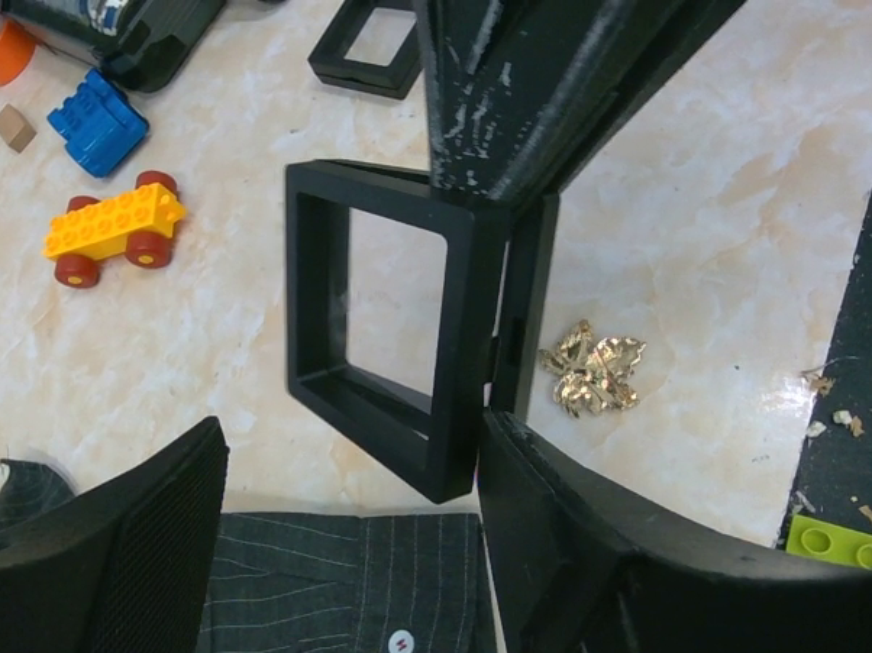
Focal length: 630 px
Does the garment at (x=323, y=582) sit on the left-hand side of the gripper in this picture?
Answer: yes
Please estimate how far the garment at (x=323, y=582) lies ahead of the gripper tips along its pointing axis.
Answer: Around 20 millimetres to go.
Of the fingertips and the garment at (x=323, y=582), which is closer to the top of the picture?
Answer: The fingertips are closer to the top edge than the garment at (x=323, y=582).
